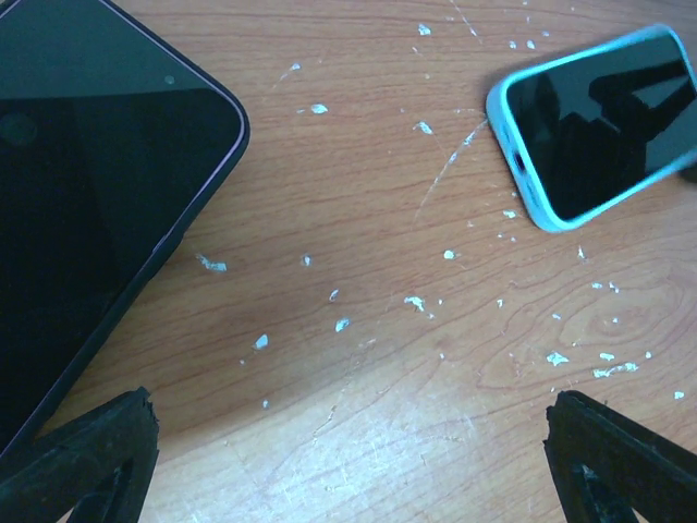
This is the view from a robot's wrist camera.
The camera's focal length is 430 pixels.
**Question:** lateral offset of the phone at [591, 124] from the end effector's fingertips. (in cm) Count right as positive.
**Answer:** 11.9

**Question:** Estimate the left/right move needed to align the gripper with the light blue case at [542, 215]. (in cm) Use signs: + is right.
**Answer:** 8.8

**Question:** To point my fingers straight at the phone at [591, 124], up or down in my image?
**Answer:** up

**Question:** In the wrist camera's image, what's the vertical gap between the light blue case and the gripper's pointing direction, in cm? Count up as positive.
**Answer:** 1.0

**Question:** How much reach is still needed along the approach axis to get level with the phone at [591, 124], in cm?
**Answer:** 14.7

